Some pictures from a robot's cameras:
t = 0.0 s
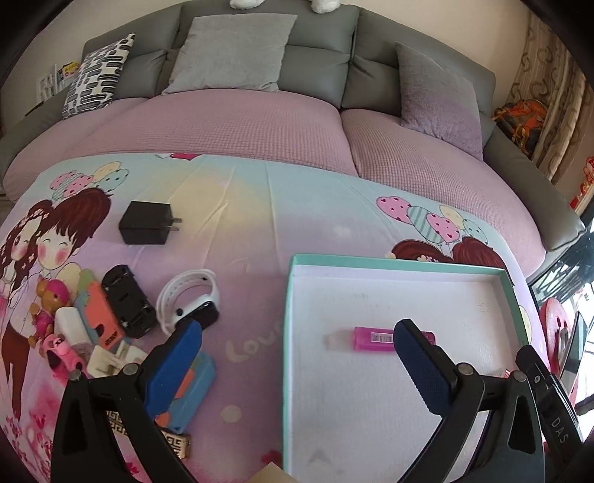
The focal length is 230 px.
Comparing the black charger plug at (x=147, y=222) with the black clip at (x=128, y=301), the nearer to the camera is the black clip.
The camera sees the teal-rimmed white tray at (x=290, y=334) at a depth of six inches.
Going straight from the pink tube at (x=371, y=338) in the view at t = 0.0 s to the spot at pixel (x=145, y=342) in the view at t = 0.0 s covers seven inches.
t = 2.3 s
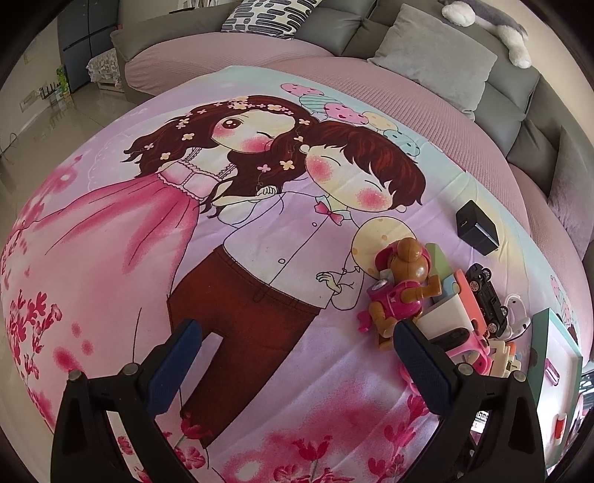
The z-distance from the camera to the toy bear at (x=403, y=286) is five inches.
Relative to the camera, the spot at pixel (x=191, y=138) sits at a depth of eight inches.
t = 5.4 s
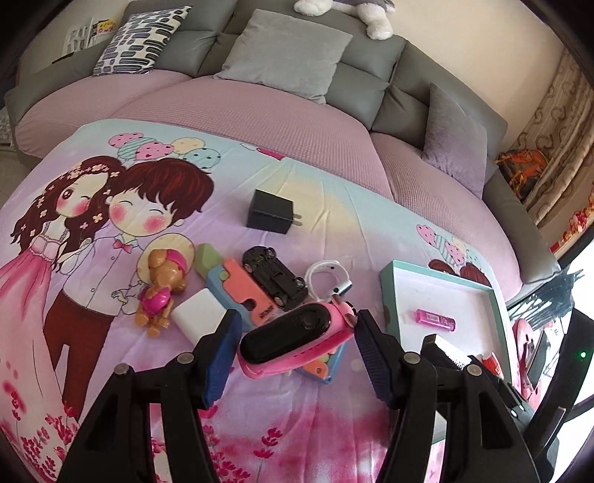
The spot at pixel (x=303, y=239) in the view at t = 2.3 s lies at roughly seven inches from the camera.
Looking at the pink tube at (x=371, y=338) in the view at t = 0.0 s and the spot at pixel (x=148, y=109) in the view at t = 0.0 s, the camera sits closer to the pink tube at (x=371, y=338) in the view at t = 0.0 s.
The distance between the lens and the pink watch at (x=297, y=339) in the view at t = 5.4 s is four inches.
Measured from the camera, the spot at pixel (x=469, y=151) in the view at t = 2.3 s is thirteen inches away.
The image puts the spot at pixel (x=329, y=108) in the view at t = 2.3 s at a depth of ten inches.
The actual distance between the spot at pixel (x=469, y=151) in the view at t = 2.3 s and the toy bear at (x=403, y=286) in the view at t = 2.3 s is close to seventeen inches.
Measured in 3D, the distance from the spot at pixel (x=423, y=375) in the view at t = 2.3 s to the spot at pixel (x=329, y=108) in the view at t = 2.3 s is twelve inches.
